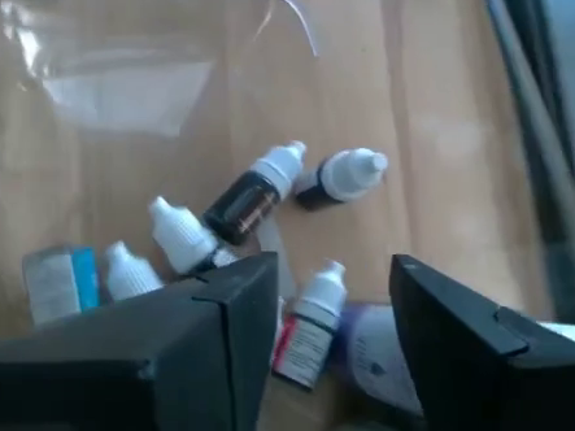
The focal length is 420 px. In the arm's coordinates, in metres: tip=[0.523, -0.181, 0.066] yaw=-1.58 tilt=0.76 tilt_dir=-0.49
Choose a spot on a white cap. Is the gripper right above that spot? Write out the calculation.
White cap: pixel (186, 240)
Going straight down, the gripper lands at: (263, 286)
Error right in the image ≈ -0.034 m
Error up in the image ≈ 0.012 m
Image right, in the arm's axes = (cos(yaw), sin(yaw)) = (cos(-1.58), sin(-1.58)) = (-0.009, -1.000)
Image up, in the arm's axes = (-sin(yaw), cos(yaw)) = (1.000, -0.009)
Move = error right × image right + error up × image up = -0.034 × (-0.009, -1.000) + 0.012 × (1.000, -0.009) = (0.012, 0.034) m
Goal = tip + move = (0.523, -0.181) + (0.012, 0.034) = (0.535, -0.147) m
Length of the move = √(0.012² + 0.034²) = 0.036 m
Lined up (within 0.02 m)? 0.036 ≥ 0.02, so no
